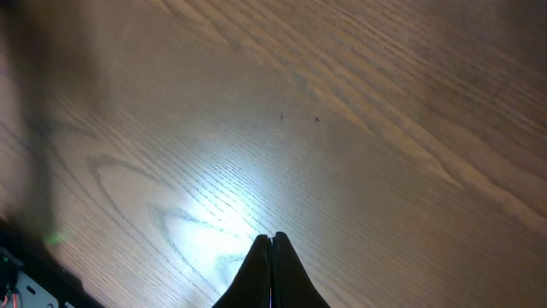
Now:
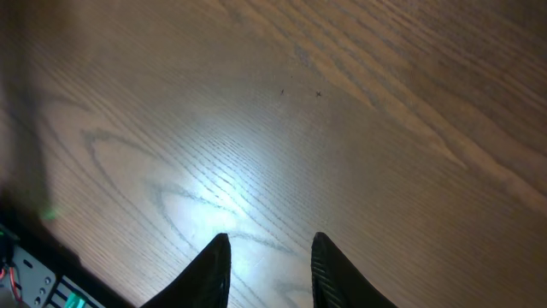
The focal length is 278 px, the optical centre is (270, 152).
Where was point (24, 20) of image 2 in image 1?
[37, 54]
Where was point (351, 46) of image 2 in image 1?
[347, 74]
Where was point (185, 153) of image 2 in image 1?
[188, 178]
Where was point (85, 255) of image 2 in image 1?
[87, 280]
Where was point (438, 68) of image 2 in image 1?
[431, 93]
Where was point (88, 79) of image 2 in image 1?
[95, 107]
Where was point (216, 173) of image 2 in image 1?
[218, 196]
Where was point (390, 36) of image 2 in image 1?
[383, 64]
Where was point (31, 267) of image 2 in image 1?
[34, 293]
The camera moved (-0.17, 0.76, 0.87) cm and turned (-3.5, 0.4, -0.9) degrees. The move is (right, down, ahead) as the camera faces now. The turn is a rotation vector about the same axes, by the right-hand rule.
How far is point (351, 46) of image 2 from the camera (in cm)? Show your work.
Same point in image 1: (347, 74)
Lens distortion: small
With the camera's turn undone = (347, 74) rotated by (3.5, -0.4, 0.9) degrees = (348, 57)
Parallax in y = 57 − 46 = 11 px
Pixels from centre = 57 − 152 = -95 px
Depth = (focal length × move down − pixels from centre × move ahead) ÷ parallax = (278 × 0.76 − (-95) × 0.87) ÷ 11 = (211.28 − (-82.65)) ÷ 11 = 293.93 ÷ 11 = 26.7 cm
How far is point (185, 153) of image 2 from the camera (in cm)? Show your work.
Same point in image 1: (188, 178)
Lens distortion: small
With the camera's turn undone = (188, 178) rotated by (3.5, -0.4, 0.9) degrees = (186, 160)
Parallax in y = 160 − 153 = 7 px, too small to triangulate
Depth ≈ 32.7 cm
